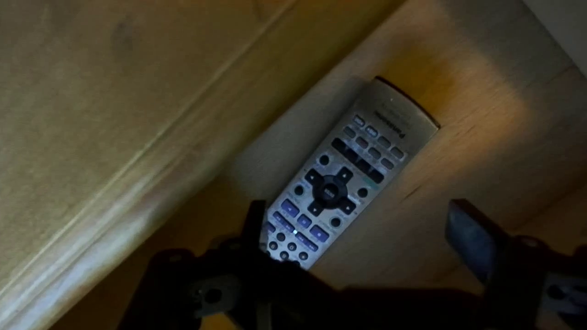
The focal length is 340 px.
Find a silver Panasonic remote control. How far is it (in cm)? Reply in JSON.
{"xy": [384, 129], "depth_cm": 20.6}
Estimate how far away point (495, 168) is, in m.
0.222
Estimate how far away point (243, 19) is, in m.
0.084
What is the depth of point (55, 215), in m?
0.100
